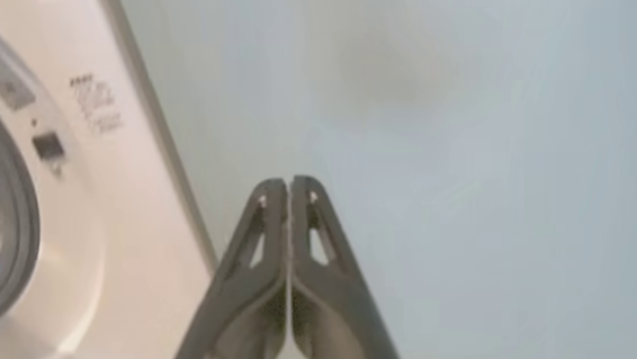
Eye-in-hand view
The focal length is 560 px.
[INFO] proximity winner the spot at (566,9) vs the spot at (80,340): the spot at (566,9)
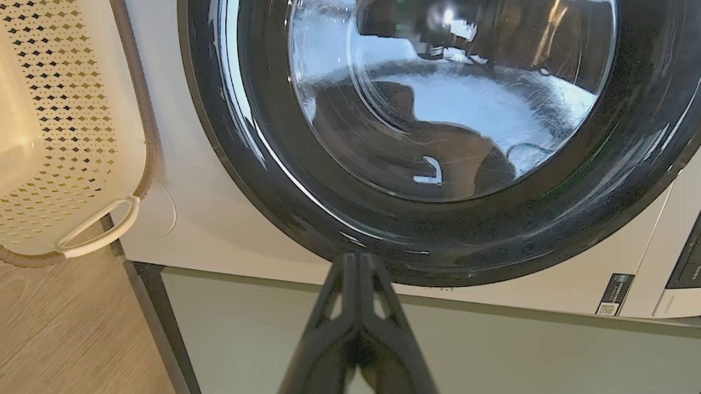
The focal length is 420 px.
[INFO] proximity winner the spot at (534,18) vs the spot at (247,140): the spot at (534,18)
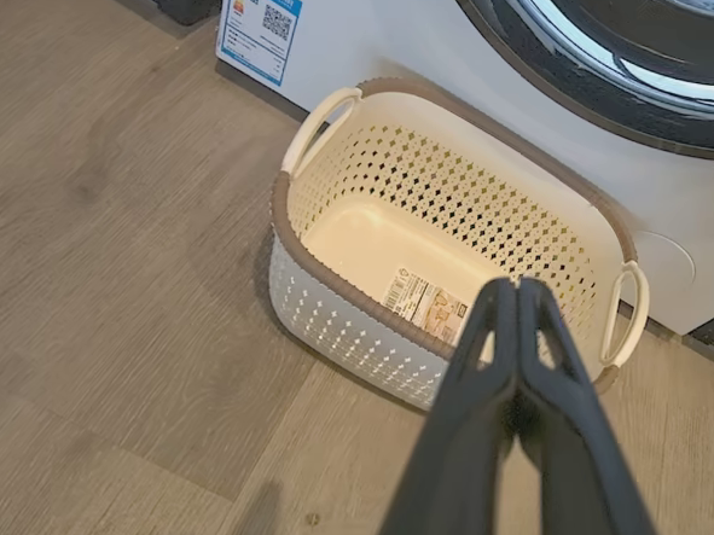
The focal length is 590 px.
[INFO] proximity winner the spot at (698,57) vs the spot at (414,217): the spot at (698,57)
